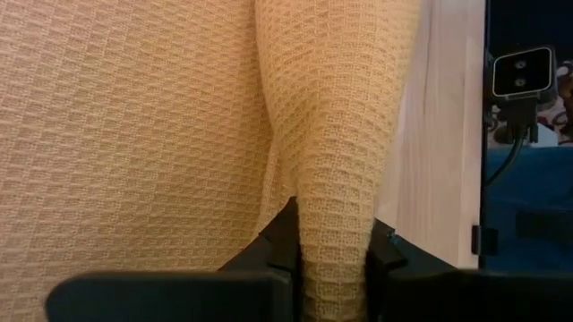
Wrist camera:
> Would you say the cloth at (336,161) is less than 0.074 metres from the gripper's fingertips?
yes
